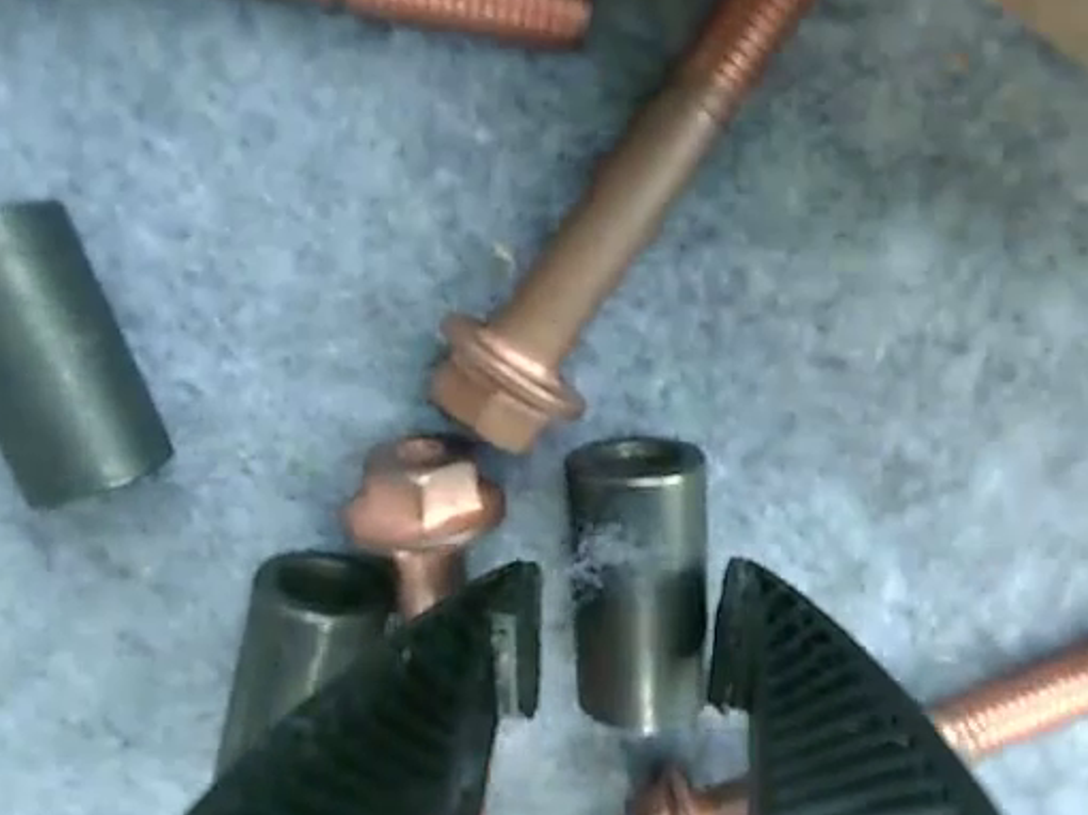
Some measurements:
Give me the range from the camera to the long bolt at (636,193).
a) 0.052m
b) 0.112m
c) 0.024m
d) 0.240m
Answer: b
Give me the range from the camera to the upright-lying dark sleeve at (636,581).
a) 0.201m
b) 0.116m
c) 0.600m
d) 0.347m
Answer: b
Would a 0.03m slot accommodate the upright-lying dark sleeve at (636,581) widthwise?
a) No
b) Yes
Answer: b
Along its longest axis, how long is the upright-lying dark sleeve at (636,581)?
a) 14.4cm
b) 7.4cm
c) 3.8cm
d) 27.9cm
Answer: c
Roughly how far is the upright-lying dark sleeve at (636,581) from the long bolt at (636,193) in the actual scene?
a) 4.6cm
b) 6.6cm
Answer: a
